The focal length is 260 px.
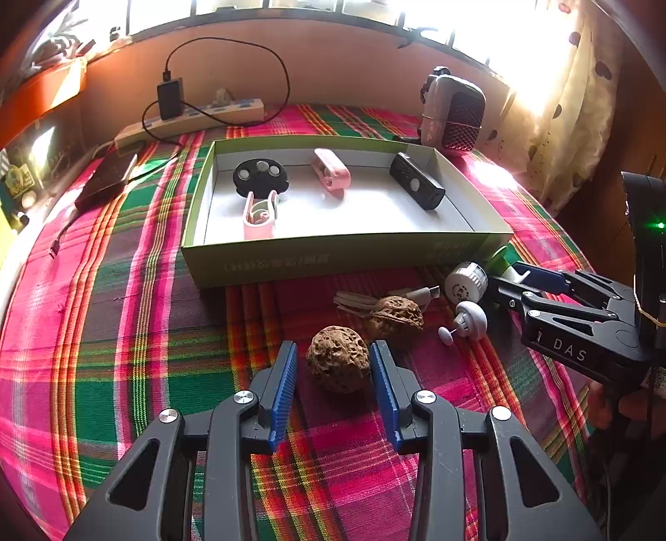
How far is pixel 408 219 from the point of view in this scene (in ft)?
0.70

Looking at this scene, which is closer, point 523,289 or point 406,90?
point 523,289

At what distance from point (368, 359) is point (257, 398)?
5.4 centimetres

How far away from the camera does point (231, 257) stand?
126 mm

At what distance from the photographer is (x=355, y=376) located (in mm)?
106

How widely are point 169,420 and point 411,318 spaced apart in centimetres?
11.5

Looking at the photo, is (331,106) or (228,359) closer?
(228,359)

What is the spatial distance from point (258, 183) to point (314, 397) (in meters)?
0.16

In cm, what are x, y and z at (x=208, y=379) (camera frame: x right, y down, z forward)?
(-6.3, 4.9, 11.2)

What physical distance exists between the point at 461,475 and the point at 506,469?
0.044 ft

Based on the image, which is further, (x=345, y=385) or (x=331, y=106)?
(x=331, y=106)

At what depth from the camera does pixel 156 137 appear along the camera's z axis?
10.72 inches

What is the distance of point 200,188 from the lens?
0.15 m

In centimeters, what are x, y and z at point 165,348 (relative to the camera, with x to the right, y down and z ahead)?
(-9.2, 3.6, 11.7)

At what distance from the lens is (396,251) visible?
0.512ft

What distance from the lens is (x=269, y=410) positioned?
71 mm

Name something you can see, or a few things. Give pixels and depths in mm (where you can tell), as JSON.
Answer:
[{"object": "green box", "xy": [333, 260], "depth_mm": 149}, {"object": "small cable plug", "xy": [424, 292]}, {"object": "rough brown walnut", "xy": [338, 359], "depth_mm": 104}]

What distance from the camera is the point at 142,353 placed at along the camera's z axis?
112mm
